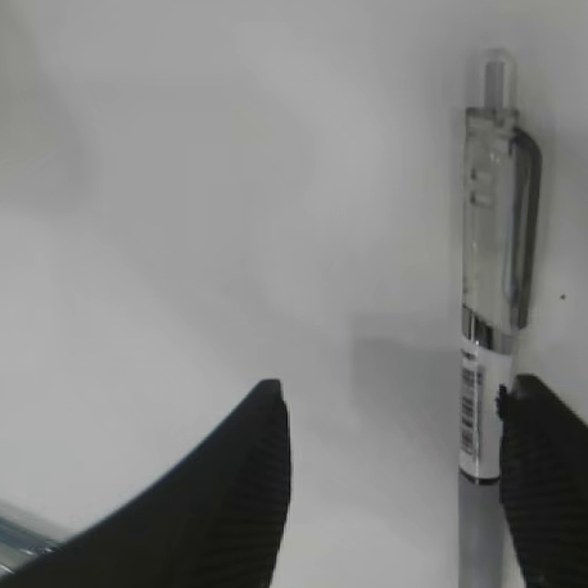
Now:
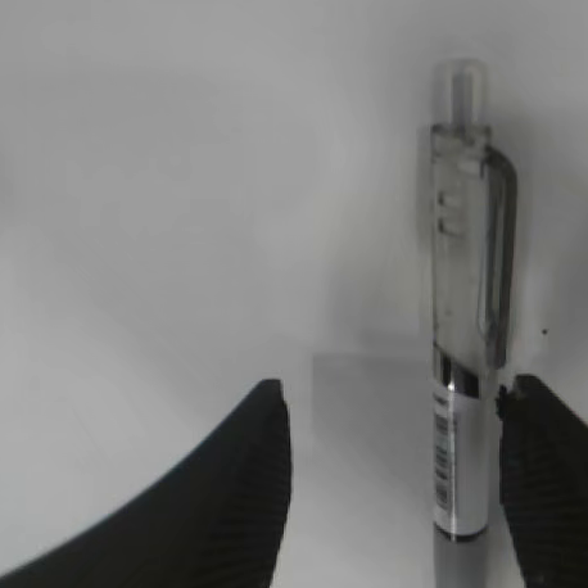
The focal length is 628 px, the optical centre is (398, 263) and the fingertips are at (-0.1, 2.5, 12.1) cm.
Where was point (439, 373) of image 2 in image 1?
[467, 330]
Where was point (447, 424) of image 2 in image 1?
[473, 376]
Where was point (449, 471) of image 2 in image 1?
[474, 419]
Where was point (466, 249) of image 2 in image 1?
[494, 220]
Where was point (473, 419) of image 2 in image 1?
[496, 372]
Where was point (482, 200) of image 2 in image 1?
[509, 176]
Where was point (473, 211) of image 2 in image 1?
[501, 185]
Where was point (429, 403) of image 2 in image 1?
[457, 359]
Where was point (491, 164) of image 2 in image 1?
[518, 144]
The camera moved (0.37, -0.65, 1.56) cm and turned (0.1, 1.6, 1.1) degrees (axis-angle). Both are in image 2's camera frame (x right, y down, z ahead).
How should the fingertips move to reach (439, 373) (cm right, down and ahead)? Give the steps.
Match in image 1: (467, 330)
Lens distortion: small
With the camera's turn undone = (467, 330) rotated by (-0.1, -1.6, -1.1) degrees = (451, 330)
Shift in y = 330 - 373 = -43 px
Pixels from centre = 330 - 263 = 67 px
Depth = (focal length * move down - pixels from centre * move ahead) / shift = (628 * (-0.65) - 67 * 1.56) / (-43) = (-408.2 - 104.52) / (-43) = -512.72 / (-43) = 11.9 cm
Right of the camera = (x - centre x) * depth / focal length = (439 - 398) * 11.9 / 628 = 0.8 cm
Down from the camera = (y - centre y) * depth / focal length = (373 - 263) * 11.9 / 628 = 2.1 cm
Offset = (right, down, depth) - fingertips = (0.8, 2.1, 11.9) - (-0.1, 2.5, 12.1) = (0.9, -0.4, -0.2) cm
Is that point where the fingertips would close? yes
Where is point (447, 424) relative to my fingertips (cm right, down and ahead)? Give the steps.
Match in image 1: (473, 376)
Lens distortion: small
With the camera's turn undone = (473, 376) rotated by (-0.1, -1.6, -1.1) degrees = (457, 376)
Shift in y = 376 - 424 = -48 px
Pixels from centre = 376 - 263 = 113 px
Depth = (focal length * move down - pixels from centre * move ahead) / shift = (628 * (-0.65) - 113 * 1.56) / (-48) = (-408.2 - 176.28) / (-48) = -584.48 / (-48) = 12.2 cm
Right of the camera = (x - centre x) * depth / focal length = (447 - 398) * 12.2 / 628 = 1.0 cm
Down from the camera = (y - centre y) * depth / focal length = (424 - 263) * 12.2 / 628 = 3.1 cm
Offset = (right, down, depth) - fingertips = (1.0, 3.1, 12.2) - (-0.1, 2.5, 12.1) = (1.1, 0.6, 0.1) cm
Is that point where the fingertips would close? yes
